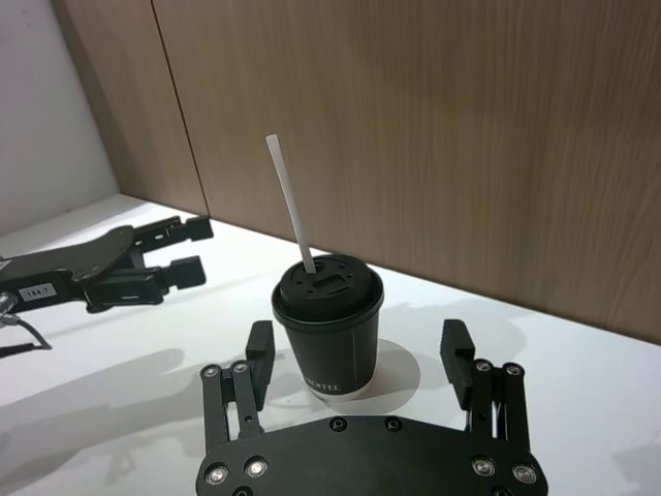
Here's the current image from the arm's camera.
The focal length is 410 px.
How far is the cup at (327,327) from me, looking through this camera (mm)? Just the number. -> 291
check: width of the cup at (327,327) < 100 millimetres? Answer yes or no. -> Yes
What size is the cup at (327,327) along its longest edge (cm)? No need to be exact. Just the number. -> 12
